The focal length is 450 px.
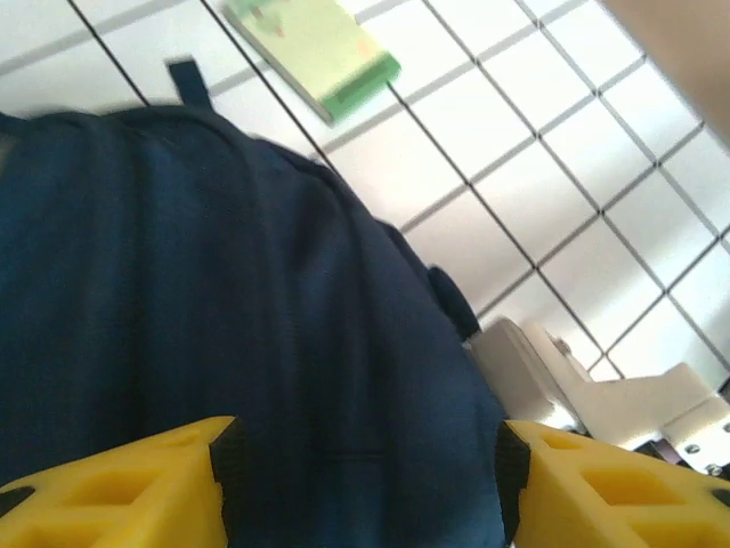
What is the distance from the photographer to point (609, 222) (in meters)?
0.45

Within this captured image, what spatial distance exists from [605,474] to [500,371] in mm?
65

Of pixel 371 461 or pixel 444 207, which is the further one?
pixel 444 207

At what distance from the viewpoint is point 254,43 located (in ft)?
1.34

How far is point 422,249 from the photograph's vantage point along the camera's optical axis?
40.1 centimetres

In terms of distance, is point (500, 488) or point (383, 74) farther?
point (383, 74)

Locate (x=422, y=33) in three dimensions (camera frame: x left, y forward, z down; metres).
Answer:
(-0.061, 0.460, -0.249)

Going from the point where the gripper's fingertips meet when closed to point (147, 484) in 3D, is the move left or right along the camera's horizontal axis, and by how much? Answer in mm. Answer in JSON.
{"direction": "left", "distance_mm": 35}

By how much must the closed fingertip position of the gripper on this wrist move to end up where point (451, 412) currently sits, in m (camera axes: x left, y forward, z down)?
(-0.023, 0.031, 0.003)

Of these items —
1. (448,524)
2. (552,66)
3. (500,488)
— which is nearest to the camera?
(500,488)

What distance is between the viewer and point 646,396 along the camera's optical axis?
0.361 feet

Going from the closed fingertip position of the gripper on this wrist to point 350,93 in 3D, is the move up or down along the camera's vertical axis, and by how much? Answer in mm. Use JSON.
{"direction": "up", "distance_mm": 200}

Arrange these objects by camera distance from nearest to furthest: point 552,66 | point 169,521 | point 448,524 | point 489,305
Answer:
point 169,521, point 448,524, point 489,305, point 552,66

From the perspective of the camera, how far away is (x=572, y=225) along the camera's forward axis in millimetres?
439

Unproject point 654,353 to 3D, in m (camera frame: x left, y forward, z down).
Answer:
(-0.275, 0.423, 0.072)

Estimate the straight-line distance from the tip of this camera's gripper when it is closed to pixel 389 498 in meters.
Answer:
0.04

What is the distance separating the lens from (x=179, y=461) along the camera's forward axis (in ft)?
0.23

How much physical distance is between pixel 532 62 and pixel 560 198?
6.16 inches

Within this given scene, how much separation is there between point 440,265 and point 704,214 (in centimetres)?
30.9

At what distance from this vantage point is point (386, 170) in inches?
16.25

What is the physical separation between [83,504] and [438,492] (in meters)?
0.08

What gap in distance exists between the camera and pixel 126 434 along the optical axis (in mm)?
130

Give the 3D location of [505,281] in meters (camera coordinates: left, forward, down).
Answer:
(-0.130, 0.410, 0.004)

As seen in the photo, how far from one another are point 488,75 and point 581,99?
4.22 inches

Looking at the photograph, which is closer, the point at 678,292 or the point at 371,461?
the point at 371,461

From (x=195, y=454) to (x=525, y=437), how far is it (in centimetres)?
5.7

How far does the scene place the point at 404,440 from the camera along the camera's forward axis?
0.400 feet
